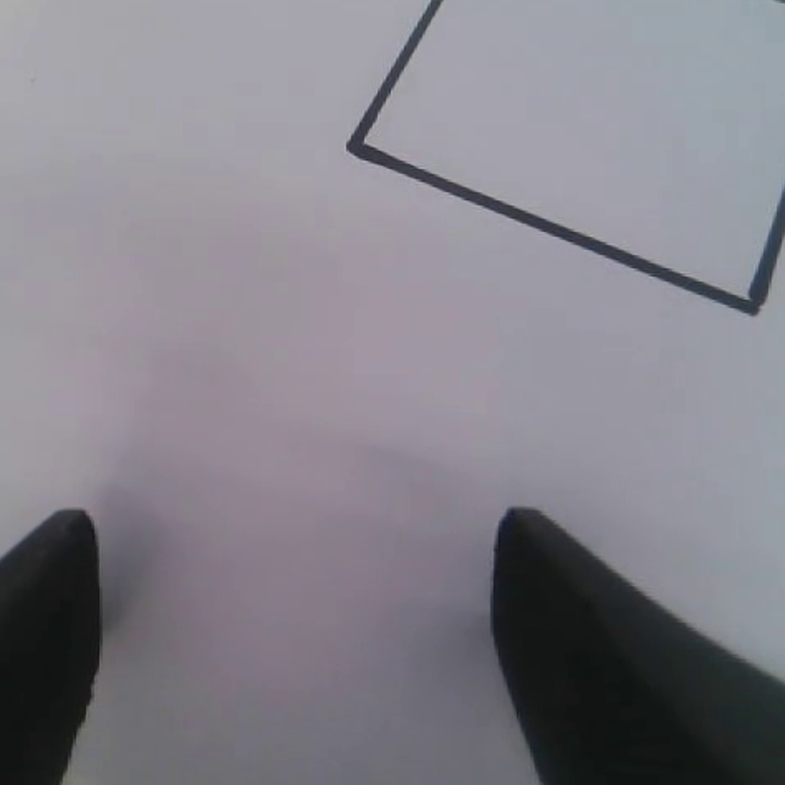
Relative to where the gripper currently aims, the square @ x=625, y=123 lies 70 millimeters right and 56 millimeters up.
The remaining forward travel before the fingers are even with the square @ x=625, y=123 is 79 millimeters.
